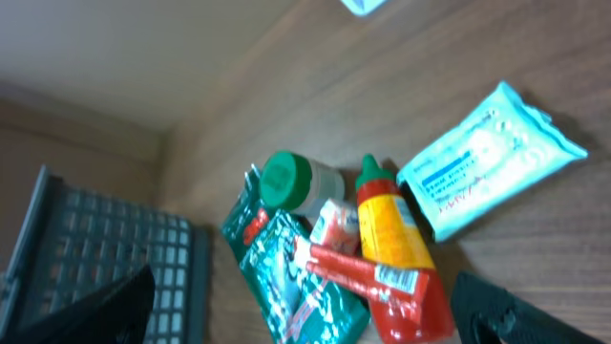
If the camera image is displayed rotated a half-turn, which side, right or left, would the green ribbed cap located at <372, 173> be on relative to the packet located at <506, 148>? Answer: right
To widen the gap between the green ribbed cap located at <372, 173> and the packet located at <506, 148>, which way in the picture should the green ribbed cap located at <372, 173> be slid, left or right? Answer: left
